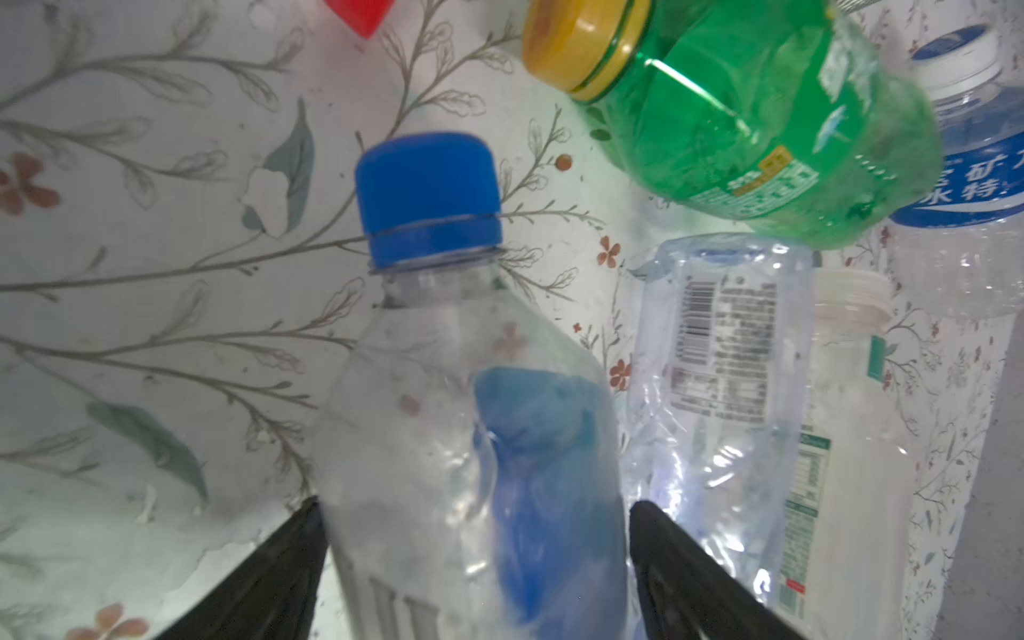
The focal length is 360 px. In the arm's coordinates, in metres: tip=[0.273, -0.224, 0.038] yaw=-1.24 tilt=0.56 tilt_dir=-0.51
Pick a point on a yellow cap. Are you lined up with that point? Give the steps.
Yellow cap: pixel (581, 36)
Spot straight below the gripper: (449, 464)
Offset right in the image ≈ 0.023 m
Offset up in the image ≈ 0.115 m
Image right, in the arm's axes = (cos(yaw), sin(yaw)) = (cos(-1.24), sin(-1.24)) = (0.325, -0.946)
Image up, in the arm's axes = (-sin(yaw), cos(yaw)) = (0.946, 0.325)
Move = offset right * image right + offset up * image up = 0.023 * (0.325, -0.946) + 0.115 * (0.946, 0.325) = (0.116, 0.016) m
Target = tip + move = (0.273, -0.224) + (0.116, 0.016) = (0.389, -0.208) m
Length of the move = sqrt(0.116^2 + 0.016^2) = 0.117 m
Lined up (within 0.02 m)? 0.117 >= 0.02, so no
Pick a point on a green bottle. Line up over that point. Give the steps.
Green bottle: pixel (741, 103)
Spot straight below the gripper: (449, 464)
Offset right in the image ≈ 0.067 m
Offset up in the image ≈ 0.103 m
Image right, in the arm's axes = (cos(yaw), sin(yaw)) = (cos(-1.24), sin(-1.24)) = (0.325, -0.946)
Image up, in the arm's axes = (-sin(yaw), cos(yaw)) = (0.946, 0.325)
Move = offset right * image right + offset up * image up = 0.067 * (0.325, -0.946) + 0.103 * (0.946, 0.325) = (0.119, -0.030) m
Target = tip + move = (0.273, -0.224) + (0.119, -0.030) = (0.392, -0.254) m
Length of the move = sqrt(0.119^2 + (-0.030)^2) = 0.123 m
Lined up before moving (within 0.02 m)? 0.123 >= 0.02, so no
